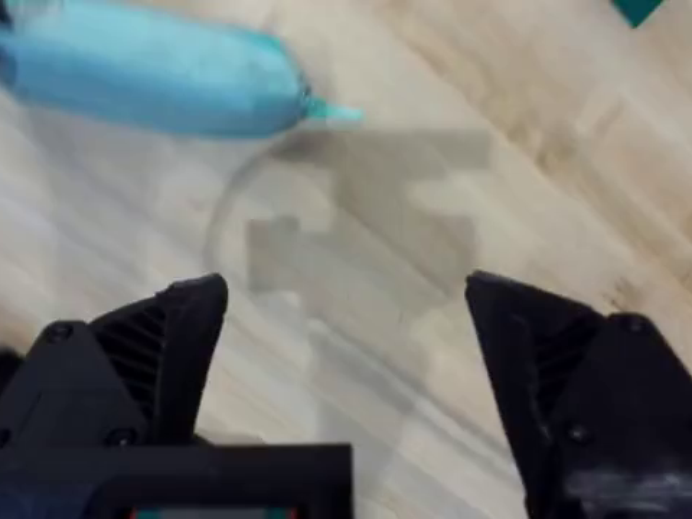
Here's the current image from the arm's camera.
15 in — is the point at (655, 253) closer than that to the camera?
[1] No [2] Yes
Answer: [1]
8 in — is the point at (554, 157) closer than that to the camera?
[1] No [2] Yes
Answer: [1]
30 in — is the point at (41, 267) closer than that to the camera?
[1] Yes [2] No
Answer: [1]
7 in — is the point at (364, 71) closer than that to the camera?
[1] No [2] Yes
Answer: [1]
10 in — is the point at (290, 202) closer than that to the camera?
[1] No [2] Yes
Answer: [1]
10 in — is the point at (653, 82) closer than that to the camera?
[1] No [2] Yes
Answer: [1]
